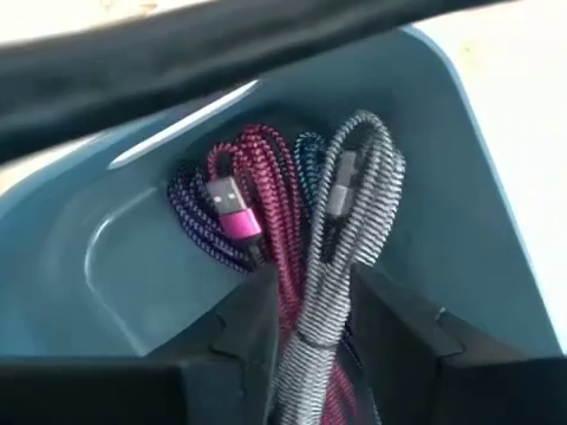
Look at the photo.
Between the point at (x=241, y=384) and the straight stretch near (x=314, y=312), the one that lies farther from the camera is the straight stretch near (x=314, y=312).
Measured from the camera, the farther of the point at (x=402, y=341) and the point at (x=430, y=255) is the point at (x=430, y=255).
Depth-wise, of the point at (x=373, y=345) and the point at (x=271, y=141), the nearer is the point at (x=373, y=345).
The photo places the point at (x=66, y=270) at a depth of 131 millimetres.
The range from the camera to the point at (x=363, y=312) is 93 millimetres.
